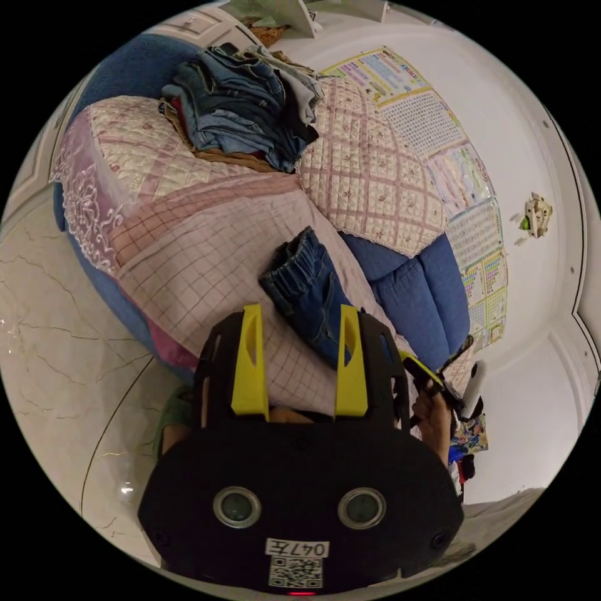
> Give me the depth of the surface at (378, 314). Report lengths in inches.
45.3 in
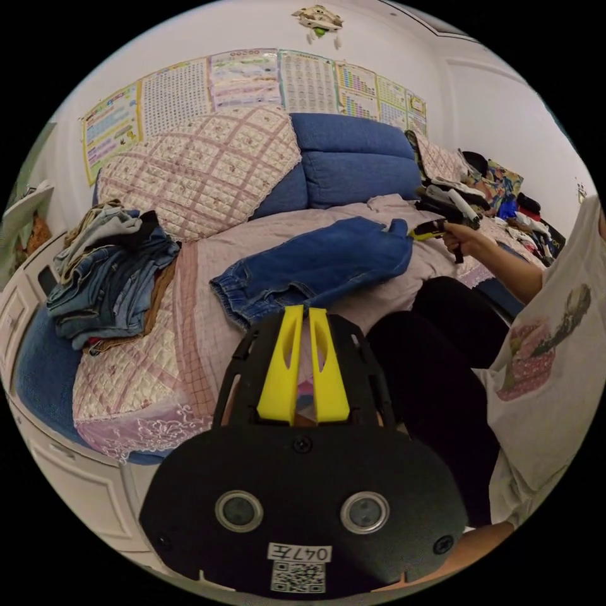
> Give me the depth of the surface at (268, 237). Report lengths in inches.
36.1 in
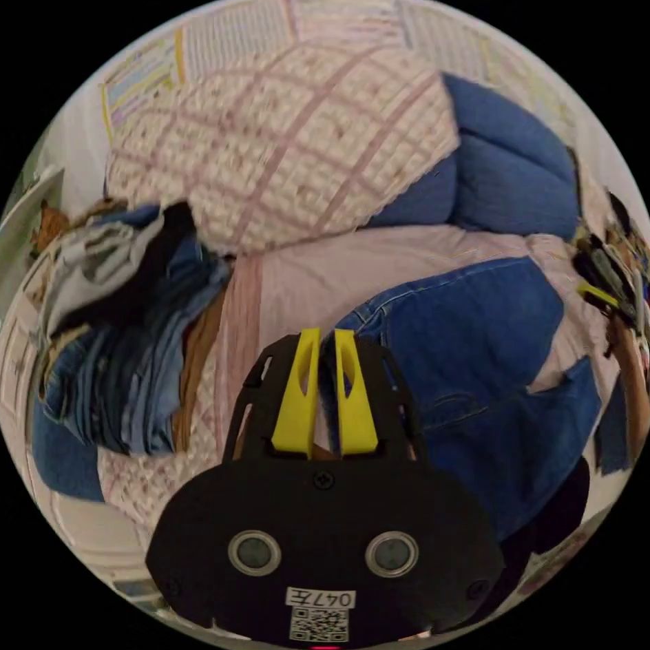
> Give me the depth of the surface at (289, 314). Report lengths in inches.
20.5 in
